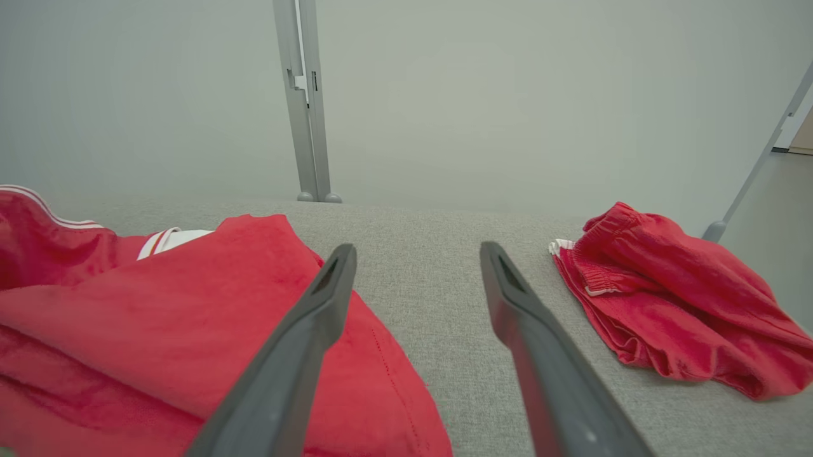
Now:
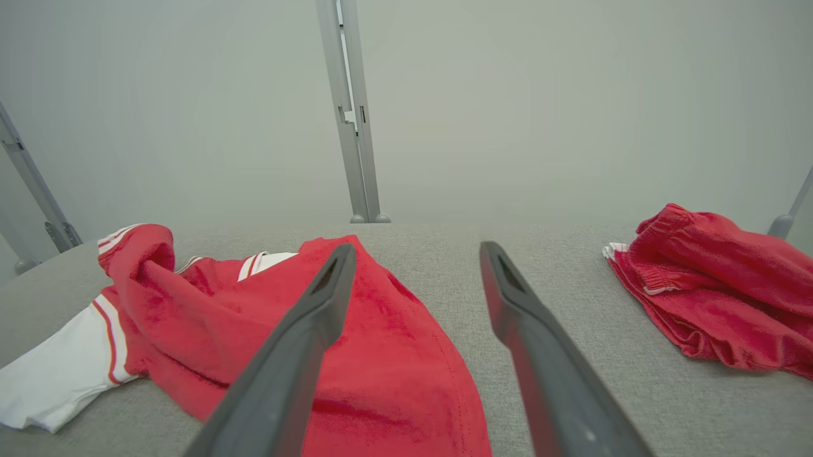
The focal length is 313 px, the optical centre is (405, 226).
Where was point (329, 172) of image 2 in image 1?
[275, 142]
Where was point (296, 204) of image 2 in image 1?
[236, 175]
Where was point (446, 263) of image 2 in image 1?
[386, 251]
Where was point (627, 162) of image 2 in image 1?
[581, 158]
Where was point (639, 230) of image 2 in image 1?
[586, 227]
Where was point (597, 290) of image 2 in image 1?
[539, 287]
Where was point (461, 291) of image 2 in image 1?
[398, 283]
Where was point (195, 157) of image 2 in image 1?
[118, 113]
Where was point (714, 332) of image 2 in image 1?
[651, 339]
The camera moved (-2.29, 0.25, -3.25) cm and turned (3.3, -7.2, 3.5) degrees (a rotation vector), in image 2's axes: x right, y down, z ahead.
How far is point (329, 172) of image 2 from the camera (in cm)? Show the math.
Same point in image 1: (275, 142)
Lens distortion: small
Corrected for the turn = (275, 142) rotated by (-3.3, 7.2, -3.5) degrees = (316, 171)
Parallax in x = 316 − 329 = -13 px
Pixels from centre = 316 − 405 = -89 px
Depth = (focal length × move right − pixels from centre × move ahead) ÷ parallax = (313 × (-2.29) − (-89) × (-3.25)) ÷ (-13) = (-716.77 − 289.25) ÷ (-13) = -1006.02 ÷ (-13) = 77.4 cm
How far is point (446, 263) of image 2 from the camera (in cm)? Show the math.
Same point in image 1: (386, 251)
Lens distortion: small
Corrected for the turn = (386, 251) rotated by (-3.3, 7.2, -3.5) degrees = (428, 269)
Parallax in x = 428 − 446 = -18 px
Pixels from centre = 428 − 405 = 23 px
Depth = (focal length × move right − pixels from centre × move ahead) ÷ parallax = (313 × (-2.29) − 23 × (-3.25)) ÷ (-18) = (-716.77 − (-74.75)) ÷ (-18) = -642.02 ÷ (-18) = 35.7 cm
